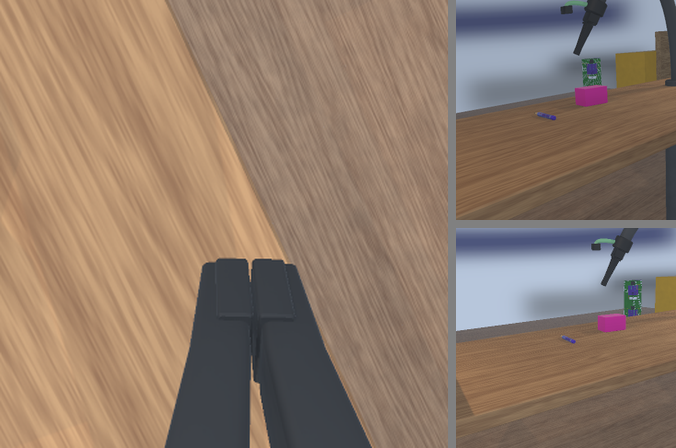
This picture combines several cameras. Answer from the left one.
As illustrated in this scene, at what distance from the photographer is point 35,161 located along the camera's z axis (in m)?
0.255

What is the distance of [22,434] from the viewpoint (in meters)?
0.268

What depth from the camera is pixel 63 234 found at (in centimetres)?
26.1

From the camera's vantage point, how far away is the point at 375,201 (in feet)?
3.535

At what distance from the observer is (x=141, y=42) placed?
258 millimetres

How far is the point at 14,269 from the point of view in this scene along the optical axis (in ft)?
0.849

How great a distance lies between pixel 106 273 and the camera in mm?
267

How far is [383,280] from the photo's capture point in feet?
3.598

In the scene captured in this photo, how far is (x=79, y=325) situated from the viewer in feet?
0.876

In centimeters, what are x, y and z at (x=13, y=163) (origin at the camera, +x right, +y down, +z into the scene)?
(-10.2, -2.9, 25.3)
